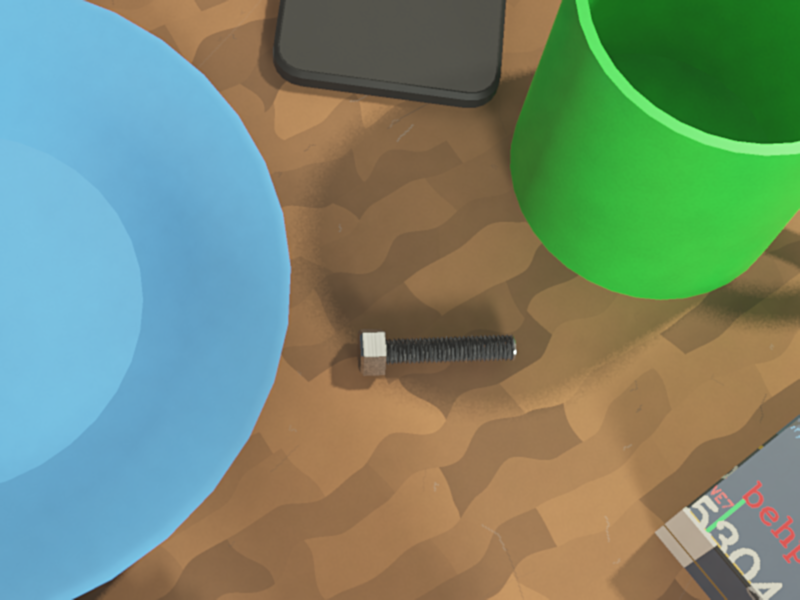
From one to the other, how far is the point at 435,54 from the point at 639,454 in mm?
142

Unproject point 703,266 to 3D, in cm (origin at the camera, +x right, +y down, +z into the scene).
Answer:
(8.9, -1.0, 40.3)

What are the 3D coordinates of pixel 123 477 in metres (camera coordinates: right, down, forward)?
(-0.075, 0.048, 0.374)

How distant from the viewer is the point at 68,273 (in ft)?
1.32

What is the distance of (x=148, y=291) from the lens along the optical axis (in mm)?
404

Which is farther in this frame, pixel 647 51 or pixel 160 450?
pixel 647 51

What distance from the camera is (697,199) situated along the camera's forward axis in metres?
0.36

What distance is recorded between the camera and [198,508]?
0.39 meters

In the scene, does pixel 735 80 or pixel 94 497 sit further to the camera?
pixel 735 80

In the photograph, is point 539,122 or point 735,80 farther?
point 735,80

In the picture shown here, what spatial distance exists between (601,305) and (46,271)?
0.546ft

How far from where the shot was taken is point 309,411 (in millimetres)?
400

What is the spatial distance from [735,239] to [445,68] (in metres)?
0.11

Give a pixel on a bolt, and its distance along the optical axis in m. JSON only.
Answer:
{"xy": [428, 350], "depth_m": 0.401}

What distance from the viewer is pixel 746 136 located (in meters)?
0.45

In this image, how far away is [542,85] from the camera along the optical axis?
0.39 meters

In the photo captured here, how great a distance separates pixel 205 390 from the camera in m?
0.38
